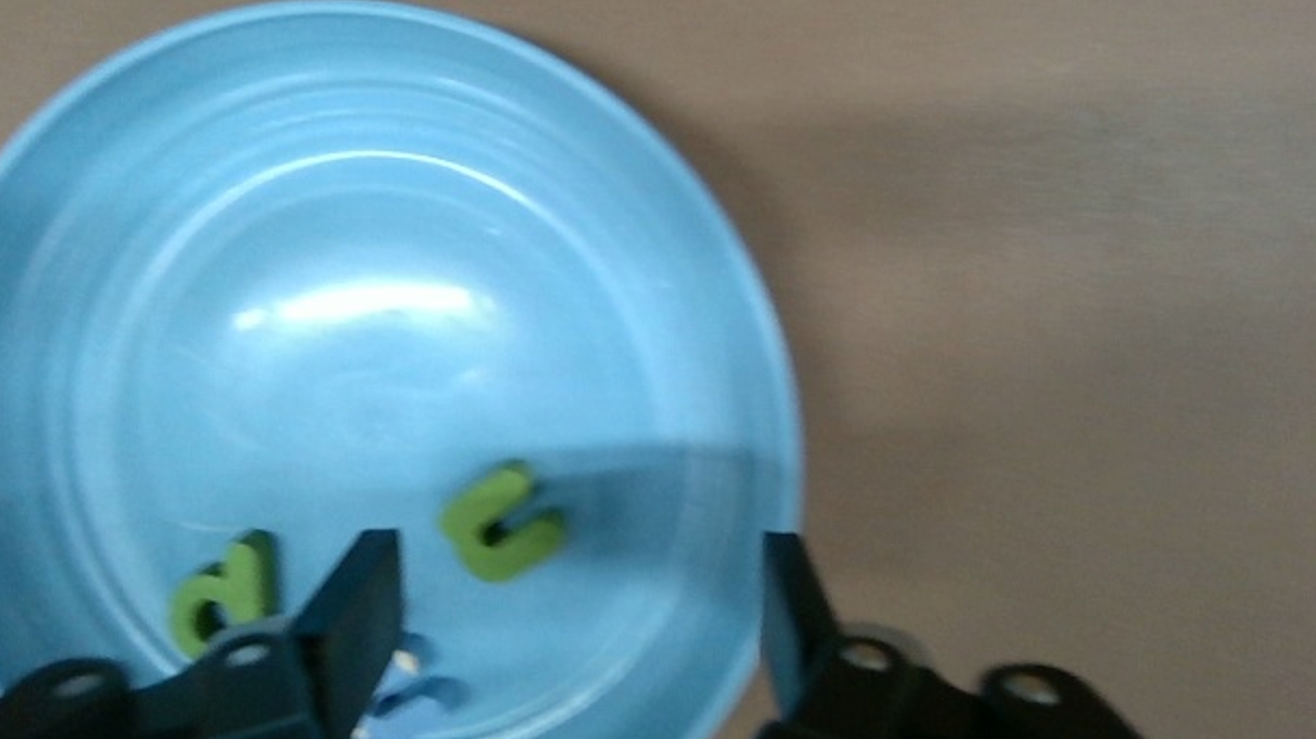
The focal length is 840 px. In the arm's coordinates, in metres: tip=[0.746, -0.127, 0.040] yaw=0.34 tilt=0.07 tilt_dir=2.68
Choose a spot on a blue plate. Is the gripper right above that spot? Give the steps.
Blue plate: pixel (193, 184)
Where the gripper would land: (595, 532)
Error right in the picture ≈ -0.094 m
Error up in the picture ≈ 0.084 m
Picture right, in the arm's axes = (cos(yaw), sin(yaw)) = (cos(0.34), sin(0.34)) = (0.943, 0.333)
Picture up, in the arm's axes = (-sin(yaw), cos(yaw)) = (-0.333, 0.943)
Move = error right * picture right + error up * picture up = -0.094 * (0.943, 0.333) + 0.084 * (-0.333, 0.943) = (-0.117, 0.048) m
Target = tip + move = (0.746, -0.127) + (-0.117, 0.048) = (0.629, -0.079) m
Distance to move = sqrt((-0.117)^2 + 0.048^2) = 0.126 m
Lined up (within 0.02 m)? 0.126 >= 0.02, so no
